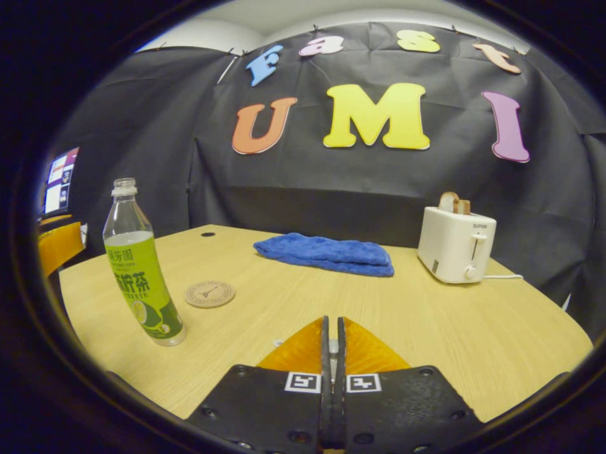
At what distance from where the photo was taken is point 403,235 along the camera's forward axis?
564 mm

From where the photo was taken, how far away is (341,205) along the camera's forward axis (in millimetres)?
627

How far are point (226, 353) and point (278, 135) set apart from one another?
778mm

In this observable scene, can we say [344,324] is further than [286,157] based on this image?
No

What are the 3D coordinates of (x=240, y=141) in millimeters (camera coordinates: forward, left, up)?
(789, 293, 428)

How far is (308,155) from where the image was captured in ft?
2.16

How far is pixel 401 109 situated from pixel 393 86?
0.12m

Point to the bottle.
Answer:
(140, 277)

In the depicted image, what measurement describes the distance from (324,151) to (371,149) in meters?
0.16

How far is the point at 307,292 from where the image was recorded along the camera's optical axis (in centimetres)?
33.3

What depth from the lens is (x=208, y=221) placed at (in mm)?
934

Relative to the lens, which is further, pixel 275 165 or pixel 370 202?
pixel 275 165

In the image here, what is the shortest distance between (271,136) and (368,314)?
763 millimetres

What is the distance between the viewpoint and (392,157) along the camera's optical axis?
0.53 meters

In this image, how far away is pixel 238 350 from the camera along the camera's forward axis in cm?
17.9

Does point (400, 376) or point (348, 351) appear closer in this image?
point (400, 376)

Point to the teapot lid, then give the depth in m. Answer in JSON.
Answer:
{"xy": [333, 345], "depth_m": 0.096}

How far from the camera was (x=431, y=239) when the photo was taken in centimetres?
40.7

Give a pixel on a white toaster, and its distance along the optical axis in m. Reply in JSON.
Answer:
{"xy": [456, 252], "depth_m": 0.301}

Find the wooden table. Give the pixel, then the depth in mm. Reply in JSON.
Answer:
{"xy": [468, 328], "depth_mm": 174}

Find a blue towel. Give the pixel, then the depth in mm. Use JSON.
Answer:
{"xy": [324, 254], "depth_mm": 470}

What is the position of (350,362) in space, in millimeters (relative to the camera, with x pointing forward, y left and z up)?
(77, -20, -78)
